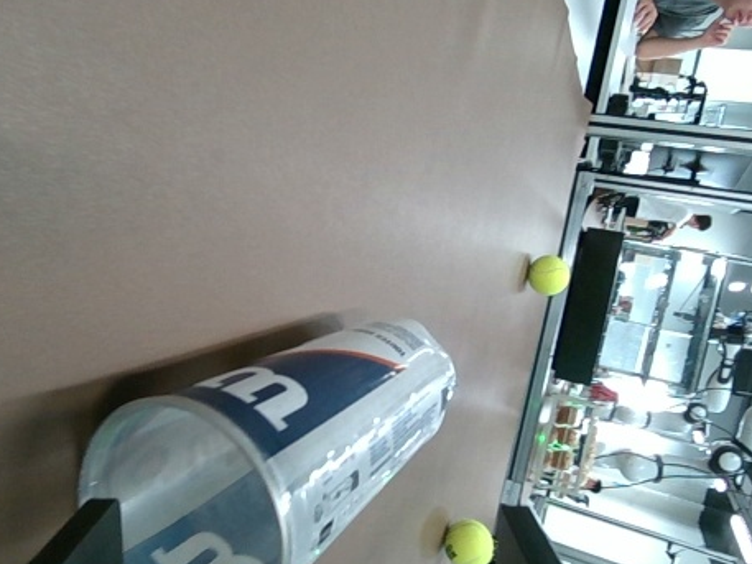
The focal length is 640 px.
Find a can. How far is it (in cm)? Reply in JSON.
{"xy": [272, 466], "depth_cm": 19.0}
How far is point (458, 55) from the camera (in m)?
0.47
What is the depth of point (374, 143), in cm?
36.3
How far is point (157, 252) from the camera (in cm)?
21.3
